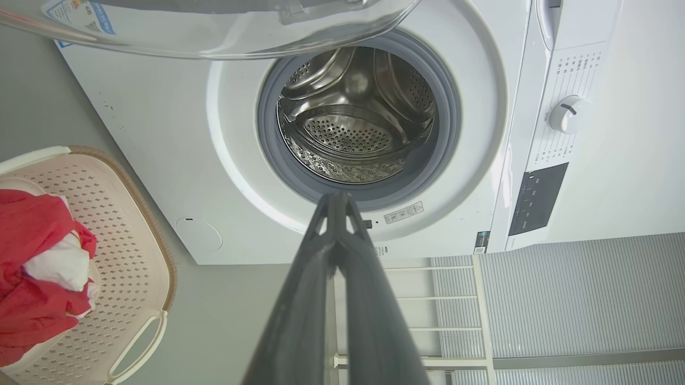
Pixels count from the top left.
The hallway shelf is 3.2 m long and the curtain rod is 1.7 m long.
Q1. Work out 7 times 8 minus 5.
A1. It is 51

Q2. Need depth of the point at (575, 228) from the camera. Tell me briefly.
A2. Maybe 59.5 cm.

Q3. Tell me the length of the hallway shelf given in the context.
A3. 3.2 m

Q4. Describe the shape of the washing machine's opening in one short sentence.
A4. The opening is round.

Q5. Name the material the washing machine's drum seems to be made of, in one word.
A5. Metal

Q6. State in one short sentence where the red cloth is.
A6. The red cloth is in the laundry basket.

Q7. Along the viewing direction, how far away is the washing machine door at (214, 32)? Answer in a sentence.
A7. It's about 37.1 cm away.

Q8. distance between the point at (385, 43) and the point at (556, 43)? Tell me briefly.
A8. Just about 23.1 cm.

